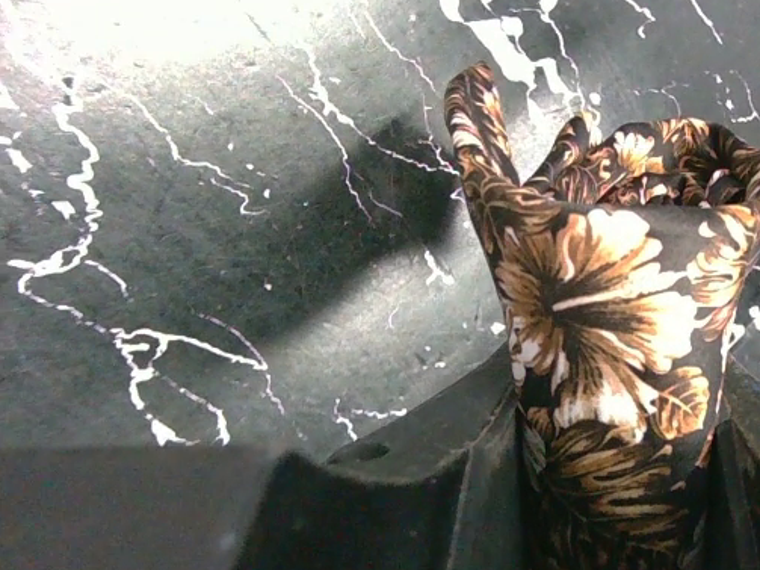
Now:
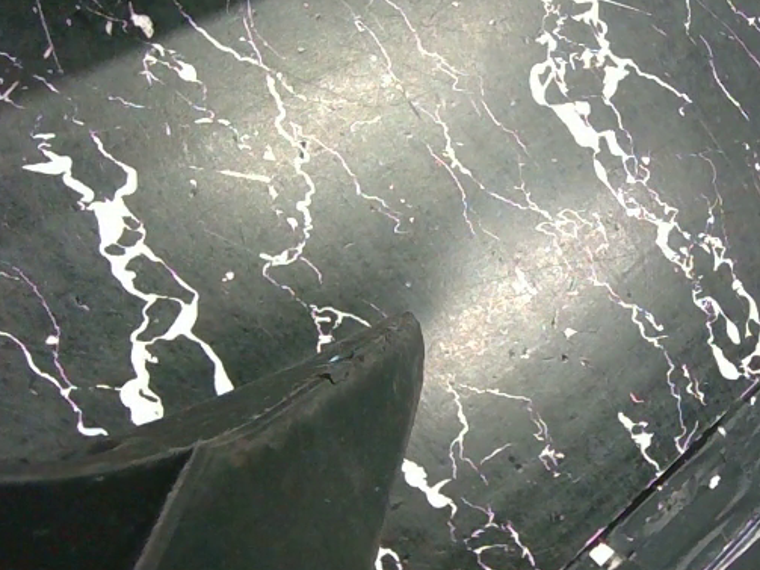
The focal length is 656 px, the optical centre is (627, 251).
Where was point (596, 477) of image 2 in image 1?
hidden
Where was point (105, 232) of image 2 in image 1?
out of view
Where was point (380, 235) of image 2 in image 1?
[218, 219]
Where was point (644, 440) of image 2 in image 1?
hidden
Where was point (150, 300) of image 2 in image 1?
out of view
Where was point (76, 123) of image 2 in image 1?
out of view
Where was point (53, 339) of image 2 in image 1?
out of view
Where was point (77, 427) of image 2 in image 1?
out of view
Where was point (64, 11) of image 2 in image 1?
out of view
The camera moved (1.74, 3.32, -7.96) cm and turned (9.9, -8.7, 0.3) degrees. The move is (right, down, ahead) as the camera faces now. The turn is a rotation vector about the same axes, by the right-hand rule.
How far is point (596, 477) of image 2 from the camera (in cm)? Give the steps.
In image 1: hidden, so can't triangulate
Depth ≈ 33.8 cm
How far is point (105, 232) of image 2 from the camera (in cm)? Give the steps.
In image 1: out of view, so can't triangulate
Depth ≈ 24.5 cm
